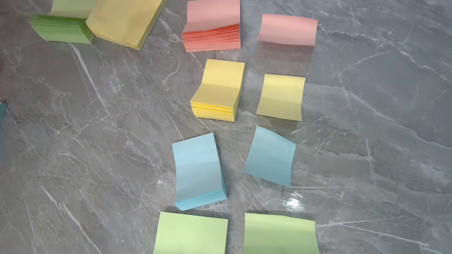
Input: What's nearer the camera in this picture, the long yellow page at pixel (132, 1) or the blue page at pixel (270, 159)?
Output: the blue page
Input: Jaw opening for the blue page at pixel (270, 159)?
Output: 2.0 in
